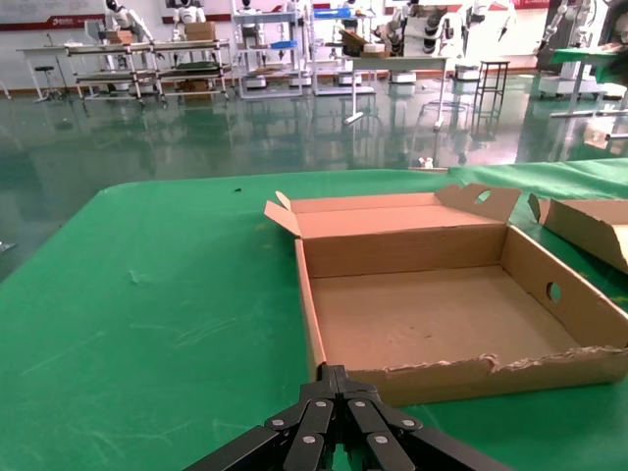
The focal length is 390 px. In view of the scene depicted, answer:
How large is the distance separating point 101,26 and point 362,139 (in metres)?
3.566

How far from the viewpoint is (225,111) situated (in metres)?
4.339

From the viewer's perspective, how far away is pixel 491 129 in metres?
3.502

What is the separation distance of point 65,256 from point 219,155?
266.7 centimetres

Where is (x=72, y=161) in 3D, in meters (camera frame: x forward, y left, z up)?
(3.093, 1.940, 0.585)

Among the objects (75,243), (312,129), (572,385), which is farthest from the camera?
(312,129)

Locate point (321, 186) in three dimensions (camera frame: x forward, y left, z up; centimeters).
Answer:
(70.3, -1.8, 8.5)

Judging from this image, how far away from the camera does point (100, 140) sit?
3538 millimetres

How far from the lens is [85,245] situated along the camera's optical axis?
0.531 metres

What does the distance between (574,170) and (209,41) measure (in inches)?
180.50

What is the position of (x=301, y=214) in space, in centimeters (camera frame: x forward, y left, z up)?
(56.5, 1.4, 2.8)

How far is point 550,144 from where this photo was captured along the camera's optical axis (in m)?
3.088

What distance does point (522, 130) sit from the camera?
3.452 metres

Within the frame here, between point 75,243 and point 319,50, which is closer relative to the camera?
point 75,243

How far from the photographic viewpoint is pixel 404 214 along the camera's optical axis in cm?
53.2

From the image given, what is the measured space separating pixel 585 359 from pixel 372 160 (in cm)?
264.1

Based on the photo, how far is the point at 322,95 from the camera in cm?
479.1

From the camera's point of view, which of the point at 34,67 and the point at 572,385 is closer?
the point at 572,385

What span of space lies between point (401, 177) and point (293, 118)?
3.424 metres

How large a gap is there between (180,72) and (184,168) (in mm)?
2414

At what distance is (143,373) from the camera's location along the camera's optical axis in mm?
325

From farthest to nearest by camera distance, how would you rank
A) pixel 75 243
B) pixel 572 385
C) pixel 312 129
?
pixel 312 129 > pixel 75 243 > pixel 572 385

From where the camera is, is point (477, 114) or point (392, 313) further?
point (477, 114)
